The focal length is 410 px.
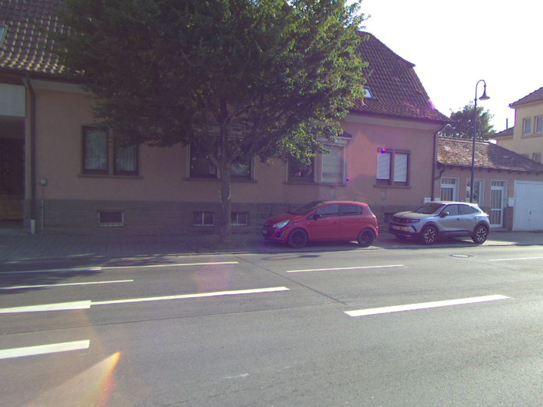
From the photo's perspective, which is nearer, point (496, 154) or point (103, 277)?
point (103, 277)

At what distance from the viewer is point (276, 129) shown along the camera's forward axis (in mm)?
13281

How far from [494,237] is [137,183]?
14.2 metres

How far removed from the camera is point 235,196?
615 inches

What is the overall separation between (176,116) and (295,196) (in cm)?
565

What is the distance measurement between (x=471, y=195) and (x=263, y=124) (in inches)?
596

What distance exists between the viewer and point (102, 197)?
14.4 m

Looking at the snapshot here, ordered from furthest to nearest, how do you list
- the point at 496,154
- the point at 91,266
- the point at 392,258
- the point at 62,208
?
the point at 496,154 > the point at 62,208 > the point at 392,258 > the point at 91,266

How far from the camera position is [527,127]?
26979 millimetres

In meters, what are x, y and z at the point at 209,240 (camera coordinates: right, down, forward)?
(-1.86, 1.09, 12.73)

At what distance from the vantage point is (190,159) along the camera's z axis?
15.6 meters

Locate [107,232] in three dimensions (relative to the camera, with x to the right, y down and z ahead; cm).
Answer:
(-537, 93, 1410)

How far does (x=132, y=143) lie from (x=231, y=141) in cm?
283

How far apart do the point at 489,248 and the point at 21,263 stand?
12.9m

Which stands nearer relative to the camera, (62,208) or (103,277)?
(103,277)

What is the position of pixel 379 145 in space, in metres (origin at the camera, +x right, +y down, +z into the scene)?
(4.74, -2.44, 17.68)

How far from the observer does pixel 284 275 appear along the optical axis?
8.00 m

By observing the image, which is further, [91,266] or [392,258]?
[392,258]

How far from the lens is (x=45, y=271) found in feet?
27.0

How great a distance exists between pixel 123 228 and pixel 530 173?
65.3ft

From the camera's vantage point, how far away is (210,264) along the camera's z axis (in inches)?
364

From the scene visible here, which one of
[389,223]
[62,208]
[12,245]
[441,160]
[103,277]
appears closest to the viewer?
[103,277]

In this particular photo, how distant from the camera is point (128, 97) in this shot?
10.7 metres
